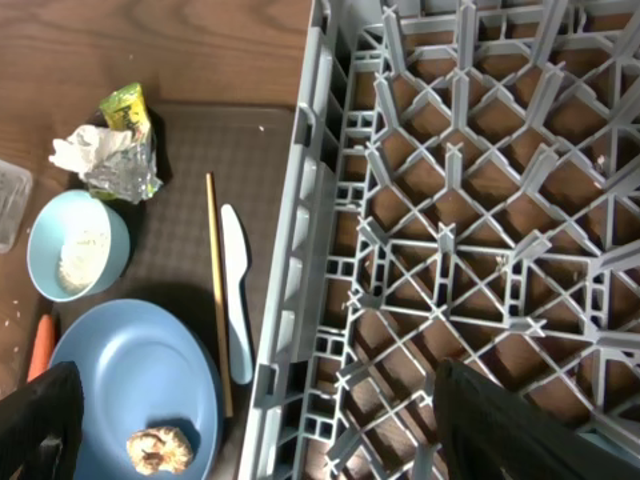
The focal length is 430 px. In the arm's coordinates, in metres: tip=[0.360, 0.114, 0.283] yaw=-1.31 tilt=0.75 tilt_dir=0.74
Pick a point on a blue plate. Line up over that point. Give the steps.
Blue plate: at (136, 352)
Going straight down, the gripper lands at: (401, 352)
Gap right in the picture ≈ -0.262 m
Gap up in the picture ≈ -0.006 m
Picture right, in the arm's axes = (cos(yaw), sin(yaw)) = (cos(-1.31), sin(-1.31)) = (0.258, -0.966)
Picture up, in the arm's axes = (-sin(yaw), cos(yaw)) = (0.966, 0.258)
Move = gap right · picture right + gap up · picture up = -0.262 · (0.258, -0.966) + (-0.006) · (0.966, 0.258) = (-0.073, 0.252) m
Target = tip + move = (0.360, 0.114) + (-0.073, 0.252) = (0.287, 0.366) m
Distance to move = √((-0.073)² + 0.252²) = 0.262 m
Already lined up (within 0.02 m)? 0.262 ≥ 0.02, so no
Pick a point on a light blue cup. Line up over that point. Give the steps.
Light blue cup: at (74, 212)
Going straight down, the gripper lands at: (401, 352)
Gap right in the picture ≈ -0.341 m
Gap up in the picture ≈ 0.146 m
Picture right, in the arm's axes = (cos(yaw), sin(yaw)) = (cos(-1.31), sin(-1.31)) = (0.258, -0.966)
Picture up, in the arm's axes = (-sin(yaw), cos(yaw)) = (0.966, 0.258)
Move = gap right · picture right + gap up · picture up = -0.341 · (0.258, -0.966) + 0.146 · (0.966, 0.258) = (0.053, 0.367) m
Target = tip + move = (0.360, 0.114) + (0.053, 0.367) = (0.413, 0.481) m
Distance to move = √(0.053² + 0.367²) = 0.371 m
Already lined up (within 0.02 m)? 0.371 ≥ 0.02, so no
